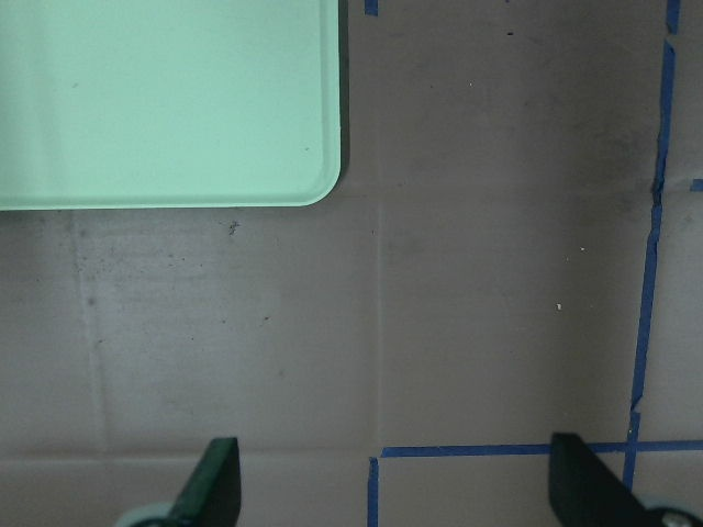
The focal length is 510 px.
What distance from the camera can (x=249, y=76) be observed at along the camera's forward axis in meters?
0.399

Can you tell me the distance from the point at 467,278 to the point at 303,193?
156mm

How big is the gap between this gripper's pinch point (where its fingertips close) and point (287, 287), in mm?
284

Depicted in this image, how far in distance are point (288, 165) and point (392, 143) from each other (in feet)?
0.283

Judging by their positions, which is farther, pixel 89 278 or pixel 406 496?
pixel 406 496

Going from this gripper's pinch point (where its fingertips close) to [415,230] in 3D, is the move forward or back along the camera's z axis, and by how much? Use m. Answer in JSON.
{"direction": "forward", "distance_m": 0.266}

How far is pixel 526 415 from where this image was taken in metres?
0.462

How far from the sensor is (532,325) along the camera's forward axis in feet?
1.459

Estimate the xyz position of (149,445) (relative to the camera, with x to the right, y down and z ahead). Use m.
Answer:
(-0.183, 0.163, 0.460)

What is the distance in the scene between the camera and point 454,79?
0.403m

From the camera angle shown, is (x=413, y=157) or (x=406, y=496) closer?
(x=413, y=157)

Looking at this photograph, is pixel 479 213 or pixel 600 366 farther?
pixel 600 366

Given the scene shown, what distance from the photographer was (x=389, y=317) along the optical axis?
44.1cm

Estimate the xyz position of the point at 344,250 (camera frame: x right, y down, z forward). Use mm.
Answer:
(-7, -12, 428)

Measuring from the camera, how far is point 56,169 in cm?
40.9

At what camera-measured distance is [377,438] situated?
1.520 ft

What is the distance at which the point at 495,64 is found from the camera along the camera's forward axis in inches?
15.79

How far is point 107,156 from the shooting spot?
0.408 metres

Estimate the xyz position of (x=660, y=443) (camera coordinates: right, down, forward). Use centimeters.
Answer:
(28.5, 16.5, 46.9)

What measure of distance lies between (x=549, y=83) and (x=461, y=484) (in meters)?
0.360

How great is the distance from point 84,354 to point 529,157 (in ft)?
1.355

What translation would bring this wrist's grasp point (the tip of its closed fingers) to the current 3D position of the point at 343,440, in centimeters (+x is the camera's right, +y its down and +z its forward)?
(-2.1, 10.2, 30.2)

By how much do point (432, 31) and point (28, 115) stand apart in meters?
0.324

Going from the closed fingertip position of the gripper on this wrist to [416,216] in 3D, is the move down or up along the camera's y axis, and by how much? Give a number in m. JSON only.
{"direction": "up", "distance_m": 0.098}

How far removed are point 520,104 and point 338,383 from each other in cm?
27.9
